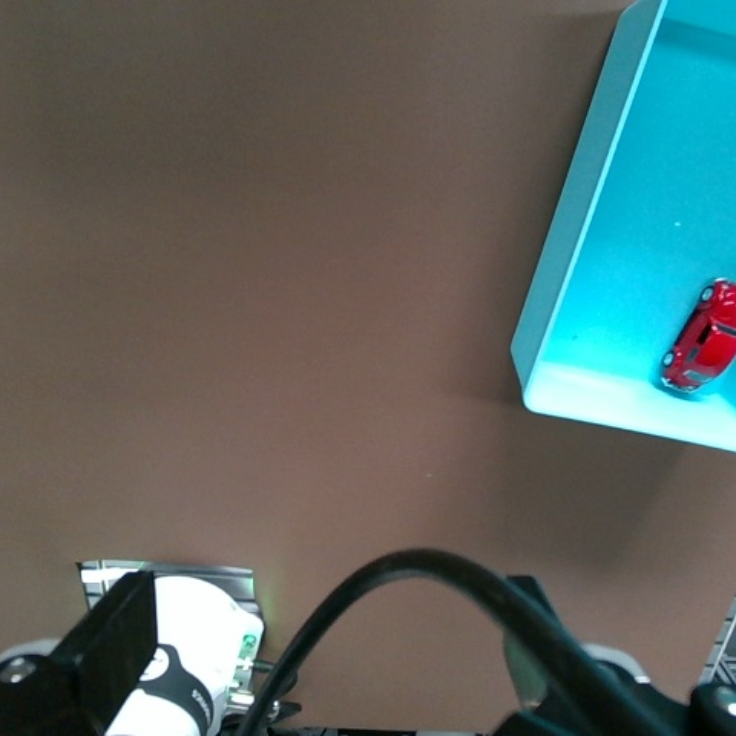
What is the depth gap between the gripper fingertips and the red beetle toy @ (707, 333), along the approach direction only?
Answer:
About 13.3in
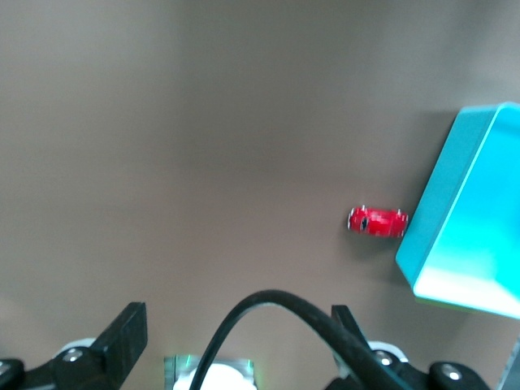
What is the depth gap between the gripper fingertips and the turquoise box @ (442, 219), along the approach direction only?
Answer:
About 9.8in
